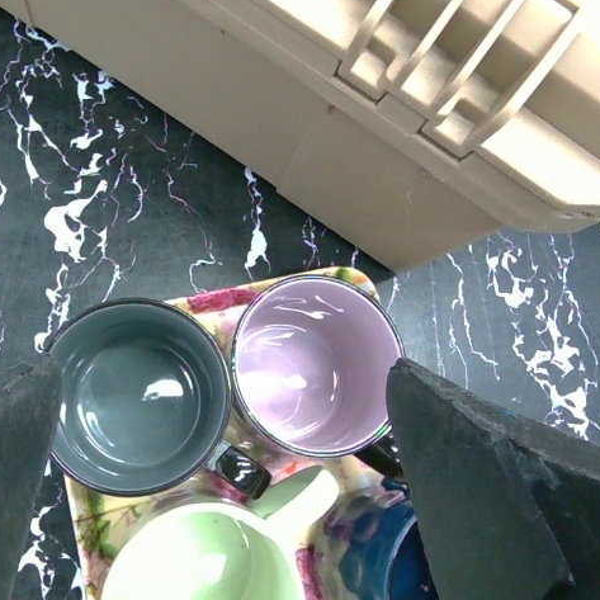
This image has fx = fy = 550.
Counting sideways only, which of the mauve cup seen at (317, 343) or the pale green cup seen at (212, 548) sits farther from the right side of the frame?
the pale green cup
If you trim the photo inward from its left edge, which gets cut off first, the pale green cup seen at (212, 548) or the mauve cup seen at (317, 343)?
the pale green cup
